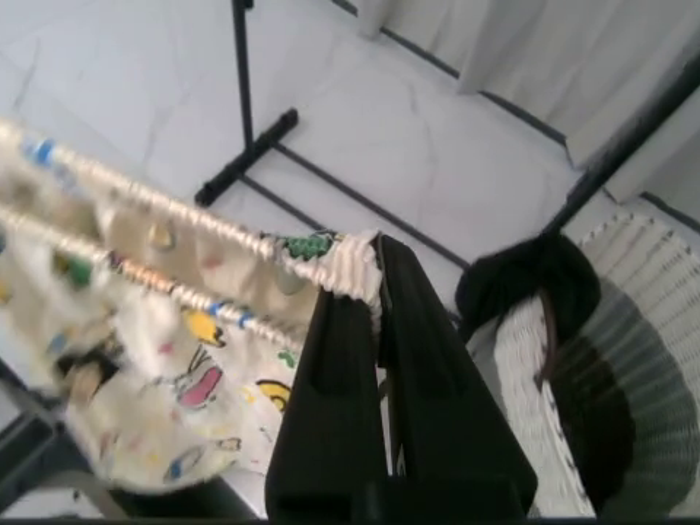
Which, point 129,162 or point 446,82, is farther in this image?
point 446,82

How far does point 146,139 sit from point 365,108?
0.635 m

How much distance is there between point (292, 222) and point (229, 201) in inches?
6.77

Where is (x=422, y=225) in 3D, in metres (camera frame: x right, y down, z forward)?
(0.188, -0.098, 1.262)

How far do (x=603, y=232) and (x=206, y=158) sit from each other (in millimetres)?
965

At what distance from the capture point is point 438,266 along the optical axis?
3.957ft

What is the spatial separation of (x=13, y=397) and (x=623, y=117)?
1.396 m

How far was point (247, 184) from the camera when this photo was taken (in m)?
1.241

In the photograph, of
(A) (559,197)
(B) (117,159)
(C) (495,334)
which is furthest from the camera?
(A) (559,197)

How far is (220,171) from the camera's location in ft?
3.951

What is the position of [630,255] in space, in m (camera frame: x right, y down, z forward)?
(0.487, -0.011, 0.839)

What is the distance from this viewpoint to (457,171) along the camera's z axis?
53.61 inches

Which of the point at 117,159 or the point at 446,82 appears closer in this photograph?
the point at 117,159

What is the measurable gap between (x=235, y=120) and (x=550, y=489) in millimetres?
1161

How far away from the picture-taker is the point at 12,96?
1266 mm

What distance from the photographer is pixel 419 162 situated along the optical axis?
1358mm

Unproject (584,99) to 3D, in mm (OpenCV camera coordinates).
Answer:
(653, -455, 1346)

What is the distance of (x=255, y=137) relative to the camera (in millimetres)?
1321

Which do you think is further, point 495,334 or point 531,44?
point 531,44

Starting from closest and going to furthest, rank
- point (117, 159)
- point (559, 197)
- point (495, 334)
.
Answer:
point (495, 334), point (117, 159), point (559, 197)

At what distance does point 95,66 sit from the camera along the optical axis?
1361 millimetres

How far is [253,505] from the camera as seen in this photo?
2.250ft

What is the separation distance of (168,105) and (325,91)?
0.466 metres
